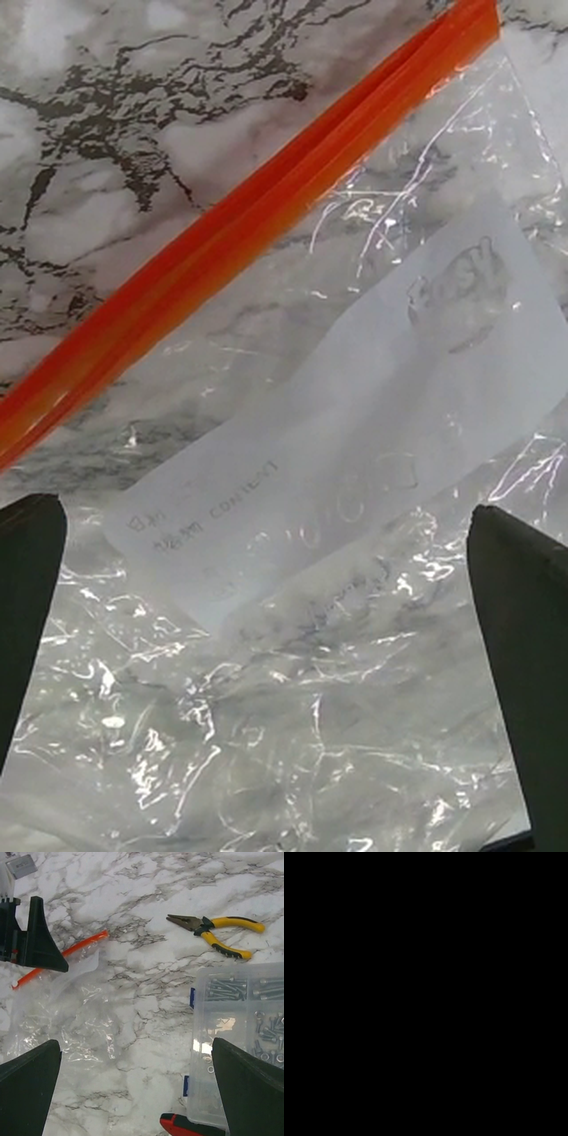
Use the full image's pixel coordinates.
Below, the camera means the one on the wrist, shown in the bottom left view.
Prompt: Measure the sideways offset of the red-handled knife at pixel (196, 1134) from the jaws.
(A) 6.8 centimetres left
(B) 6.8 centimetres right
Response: B

